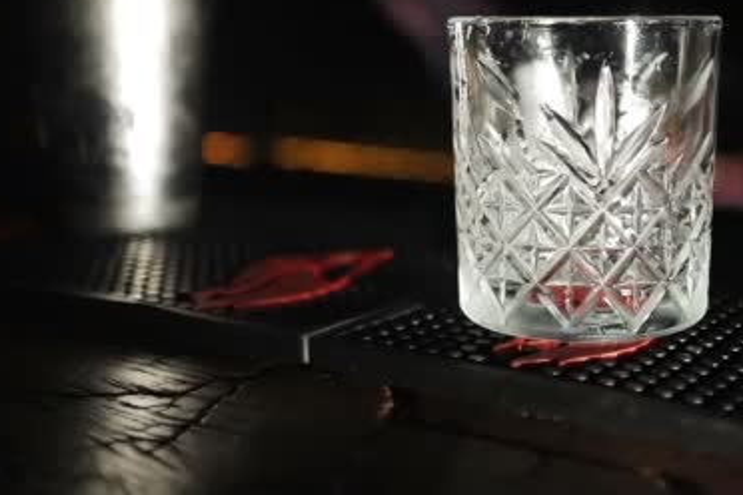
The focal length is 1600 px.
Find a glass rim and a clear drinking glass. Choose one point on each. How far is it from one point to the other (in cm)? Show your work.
Glass rim: pixel (588, 18), depth ≈ 48.6 cm
Clear drinking glass: pixel (584, 172), depth ≈ 49.8 cm
Offset across the image ≈ 4.7 cm
Depth offset = 49.8 - 48.6 = 1.2 cm
Straight-line distance = √(offset across the image² + depth offset²) = √(4.7² + 1.2²) = 4.9 cm
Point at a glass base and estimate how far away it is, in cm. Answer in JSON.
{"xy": [586, 328], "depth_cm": 49.4}
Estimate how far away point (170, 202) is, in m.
0.668
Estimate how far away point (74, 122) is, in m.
0.656
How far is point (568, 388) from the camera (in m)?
0.454
